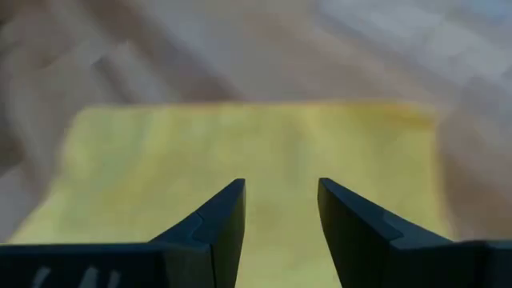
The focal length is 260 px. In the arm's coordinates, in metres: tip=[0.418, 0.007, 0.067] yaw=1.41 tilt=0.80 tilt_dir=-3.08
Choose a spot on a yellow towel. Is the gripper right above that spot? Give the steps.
Yellow towel: pixel (152, 158)
Spot straight below the gripper: (299, 215)
Gap right in the image ≈ -0.117 m
Gap up in the image ≈ 0.049 m
Image right, in the arm's axes = (cos(yaw), sin(yaw)) = (cos(1.41), sin(1.41)) = (0.160, 0.987)
Image up, in the arm's axes = (-sin(yaw), cos(yaw)) = (-0.987, 0.160)
Move = gap right × image right + gap up × image up = -0.117 × (0.160, 0.987) + 0.049 × (-0.987, 0.160) = (-0.067, -0.108) m
Goal = tip + move = (0.418, 0.007) + (-0.067, -0.108) = (0.351, -0.101) m
Distance to move = √((-0.067)² + (-0.108)²) = 0.127 m
Lined up (within 0.02 m)? 0.127 ≥ 0.02, so no
